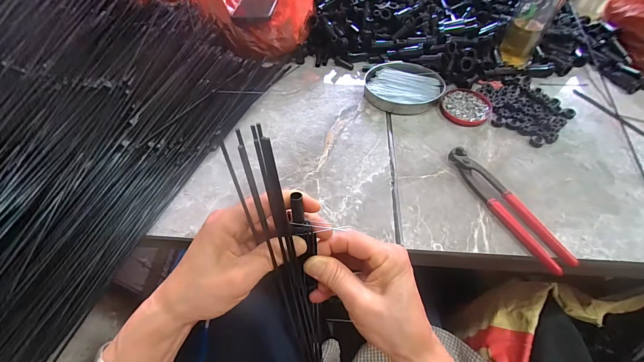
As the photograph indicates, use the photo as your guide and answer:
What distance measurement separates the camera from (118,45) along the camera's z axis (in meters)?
0.475

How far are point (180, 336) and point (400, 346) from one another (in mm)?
173

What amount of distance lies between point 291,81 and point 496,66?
0.380m

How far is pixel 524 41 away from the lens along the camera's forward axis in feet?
1.789

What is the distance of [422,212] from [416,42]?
33.2 centimetres

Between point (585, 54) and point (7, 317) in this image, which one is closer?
point (7, 317)

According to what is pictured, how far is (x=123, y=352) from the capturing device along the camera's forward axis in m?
0.223

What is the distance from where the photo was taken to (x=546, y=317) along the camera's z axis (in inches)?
19.85

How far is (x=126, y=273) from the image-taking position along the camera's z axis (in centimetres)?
37.2

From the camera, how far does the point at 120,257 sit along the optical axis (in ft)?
1.224

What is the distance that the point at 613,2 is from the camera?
612 millimetres

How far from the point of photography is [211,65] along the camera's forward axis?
0.515m

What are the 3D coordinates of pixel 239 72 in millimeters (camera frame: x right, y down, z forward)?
(-142, -188, 523)

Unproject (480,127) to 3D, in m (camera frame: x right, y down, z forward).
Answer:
(0.260, -0.088, 0.497)

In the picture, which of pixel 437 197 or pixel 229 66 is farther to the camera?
pixel 229 66

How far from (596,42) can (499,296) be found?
0.536 m

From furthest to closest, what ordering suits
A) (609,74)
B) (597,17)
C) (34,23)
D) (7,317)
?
(597,17)
(609,74)
(34,23)
(7,317)

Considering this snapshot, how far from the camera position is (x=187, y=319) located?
0.230m

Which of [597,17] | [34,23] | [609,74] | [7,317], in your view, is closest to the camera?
[7,317]

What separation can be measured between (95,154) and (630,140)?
790mm

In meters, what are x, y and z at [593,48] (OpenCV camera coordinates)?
(0.529, -0.259, 0.590)

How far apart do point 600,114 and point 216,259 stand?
0.637 metres

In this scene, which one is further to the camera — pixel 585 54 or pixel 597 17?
pixel 597 17
